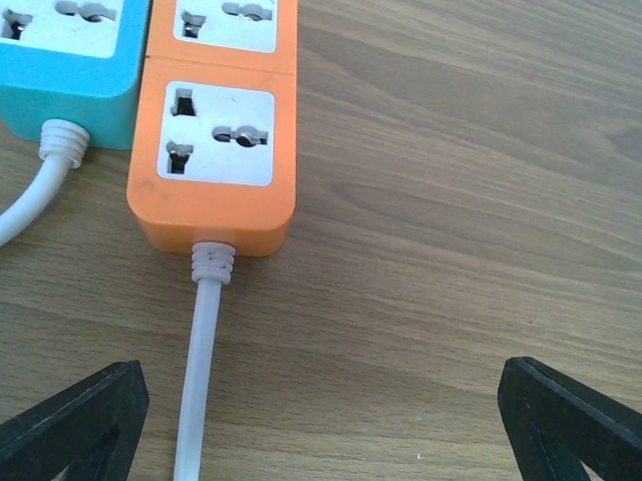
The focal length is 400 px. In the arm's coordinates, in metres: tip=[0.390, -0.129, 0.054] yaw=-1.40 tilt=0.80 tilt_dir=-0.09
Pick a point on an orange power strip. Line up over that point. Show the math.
Orange power strip: pixel (213, 169)
Where the gripper would land: (290, 382)
Offset right in the image ≈ -0.030 m
Offset up in the image ≈ 0.061 m
Image right, in the arm's axes = (cos(yaw), sin(yaw)) = (cos(-1.40), sin(-1.40)) = (0.170, -0.985)
Image up, in the arm's axes = (-sin(yaw), cos(yaw)) = (0.985, 0.170)
Move = offset right · image right + offset up · image up = -0.030 · (0.170, -0.985) + 0.061 · (0.985, 0.170) = (0.055, 0.040) m
Target = tip + move = (0.390, -0.129) + (0.055, 0.040) = (0.445, -0.089) m
Distance to move = √(0.055² + 0.040²) = 0.068 m
Lined up already (within 0.02 m)? 0.068 ≥ 0.02, so no
